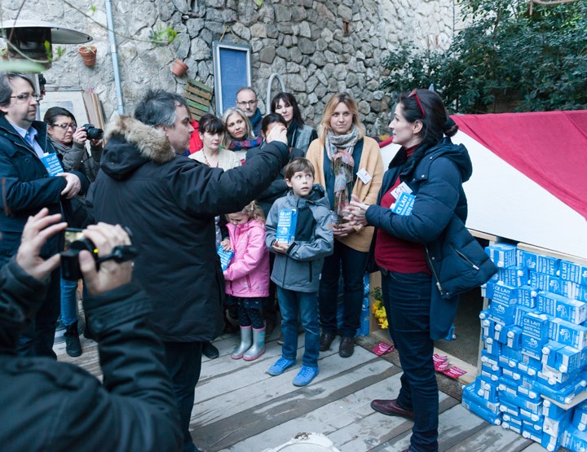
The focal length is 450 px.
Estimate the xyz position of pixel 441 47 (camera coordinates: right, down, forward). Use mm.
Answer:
(2789, -3366, 8445)

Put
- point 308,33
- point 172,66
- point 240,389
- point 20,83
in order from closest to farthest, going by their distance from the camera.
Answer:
point 20,83
point 240,389
point 172,66
point 308,33

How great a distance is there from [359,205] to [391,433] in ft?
4.35

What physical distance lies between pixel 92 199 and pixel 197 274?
83 centimetres

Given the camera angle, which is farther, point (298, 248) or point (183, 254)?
point (298, 248)

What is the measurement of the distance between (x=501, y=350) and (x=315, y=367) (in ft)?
3.96

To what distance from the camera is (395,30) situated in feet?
24.8

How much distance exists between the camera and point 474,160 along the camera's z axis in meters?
2.96

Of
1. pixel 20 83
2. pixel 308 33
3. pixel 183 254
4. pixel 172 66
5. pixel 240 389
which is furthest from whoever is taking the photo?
pixel 308 33

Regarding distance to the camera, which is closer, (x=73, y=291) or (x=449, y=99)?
(x=73, y=291)

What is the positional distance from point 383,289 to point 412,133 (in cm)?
84

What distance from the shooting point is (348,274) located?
3.29m

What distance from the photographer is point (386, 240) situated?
7.55 ft

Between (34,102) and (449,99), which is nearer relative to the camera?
(34,102)

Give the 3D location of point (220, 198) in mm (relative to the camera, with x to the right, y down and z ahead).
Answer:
(-288, -110, 1771)

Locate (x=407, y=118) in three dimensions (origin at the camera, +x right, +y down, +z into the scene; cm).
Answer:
(56, -53, 219)

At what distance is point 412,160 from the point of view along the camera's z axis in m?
2.15

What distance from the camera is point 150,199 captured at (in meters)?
1.82

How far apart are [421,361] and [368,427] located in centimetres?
66

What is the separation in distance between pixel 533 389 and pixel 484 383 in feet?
0.93

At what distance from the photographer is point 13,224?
8.23 feet

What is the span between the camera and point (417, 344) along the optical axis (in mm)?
2215

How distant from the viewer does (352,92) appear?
694 cm
